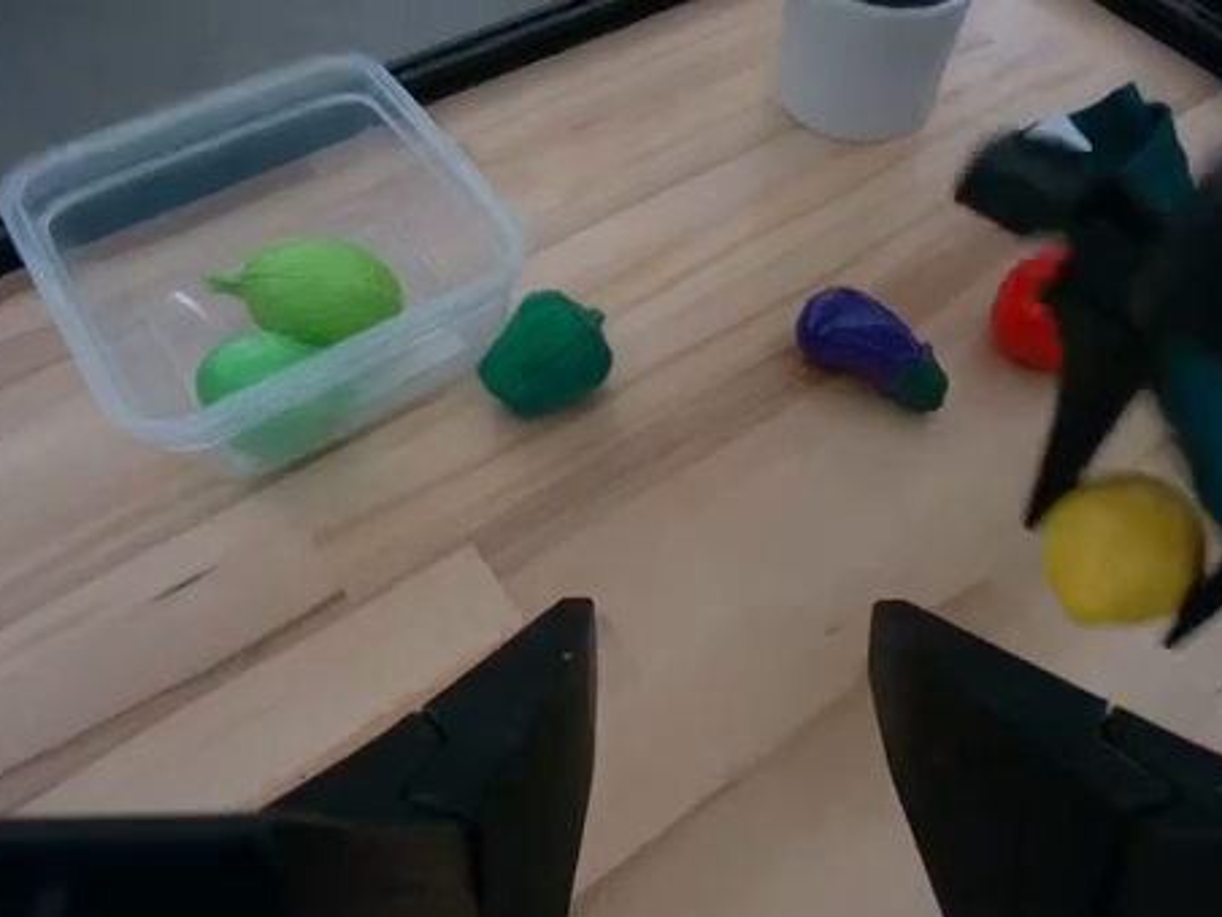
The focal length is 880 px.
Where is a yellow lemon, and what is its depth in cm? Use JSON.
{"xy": [1123, 531], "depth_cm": 24.0}
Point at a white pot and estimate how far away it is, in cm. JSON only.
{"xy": [863, 55], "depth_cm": 45.5}
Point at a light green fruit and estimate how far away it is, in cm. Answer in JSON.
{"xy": [317, 288], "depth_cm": 36.4}
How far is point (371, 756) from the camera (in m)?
0.07
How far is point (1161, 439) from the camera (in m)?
0.40
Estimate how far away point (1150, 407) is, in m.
0.41
